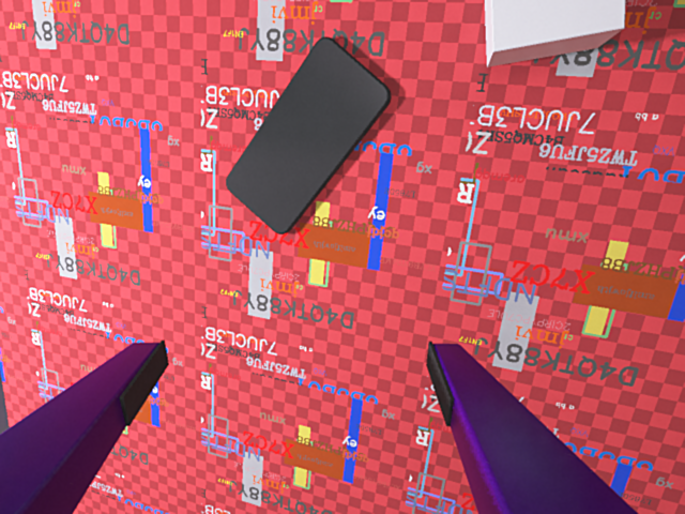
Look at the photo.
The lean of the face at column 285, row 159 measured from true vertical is 90 degrees.
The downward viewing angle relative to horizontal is 69 degrees.
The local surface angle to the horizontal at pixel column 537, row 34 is 0 degrees.
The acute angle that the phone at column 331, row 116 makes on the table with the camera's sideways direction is 50 degrees.
